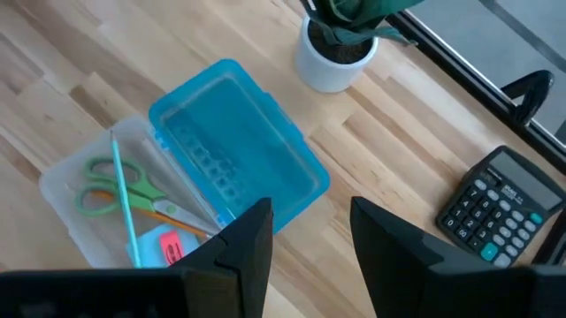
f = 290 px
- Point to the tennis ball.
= not in frame
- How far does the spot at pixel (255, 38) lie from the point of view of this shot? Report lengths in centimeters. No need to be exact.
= 43
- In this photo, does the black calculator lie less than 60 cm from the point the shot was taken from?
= yes
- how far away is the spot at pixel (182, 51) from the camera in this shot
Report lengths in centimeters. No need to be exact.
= 41
